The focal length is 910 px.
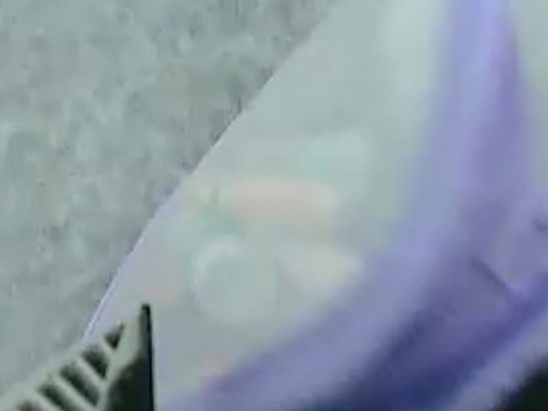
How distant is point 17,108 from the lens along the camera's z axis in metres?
0.343

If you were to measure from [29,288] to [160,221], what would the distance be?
0.162 ft

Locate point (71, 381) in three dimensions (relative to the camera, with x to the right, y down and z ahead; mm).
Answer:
(-24, 21, 108)

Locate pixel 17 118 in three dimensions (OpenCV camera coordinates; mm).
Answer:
(-97, -33, 340)

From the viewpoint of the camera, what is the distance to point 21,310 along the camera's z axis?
0.298 meters

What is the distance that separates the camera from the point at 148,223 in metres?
0.317

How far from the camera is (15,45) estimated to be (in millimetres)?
360

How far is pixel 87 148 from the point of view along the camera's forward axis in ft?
1.096

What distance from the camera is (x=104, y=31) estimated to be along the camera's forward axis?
365 millimetres

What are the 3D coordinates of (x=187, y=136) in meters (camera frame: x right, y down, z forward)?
(-0.032, -0.026, 0.339)

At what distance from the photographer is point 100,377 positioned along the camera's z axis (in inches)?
4.34

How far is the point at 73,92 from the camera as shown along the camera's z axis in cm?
34.8

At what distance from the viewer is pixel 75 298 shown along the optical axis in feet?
0.989
